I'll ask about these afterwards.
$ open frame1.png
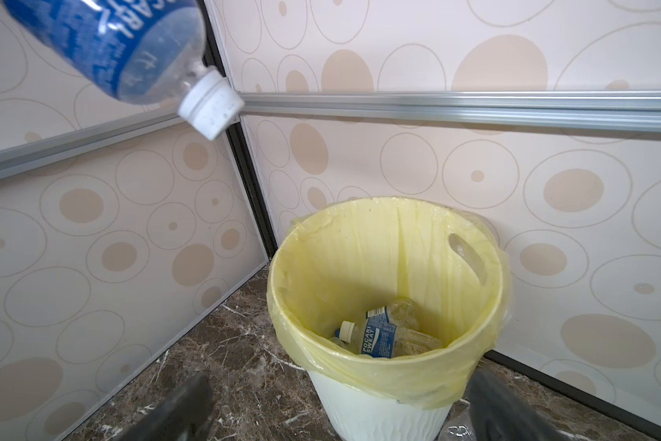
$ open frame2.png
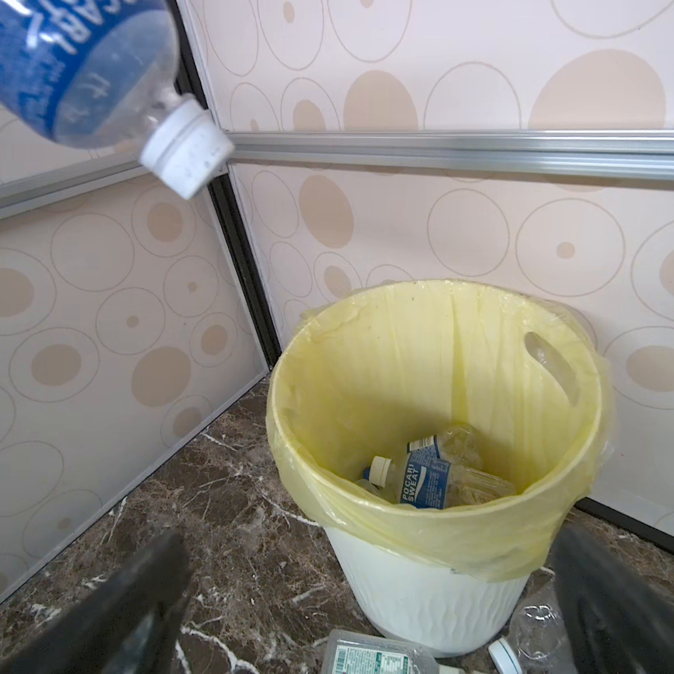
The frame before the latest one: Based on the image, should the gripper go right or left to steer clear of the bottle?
right
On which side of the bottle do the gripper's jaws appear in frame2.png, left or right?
right
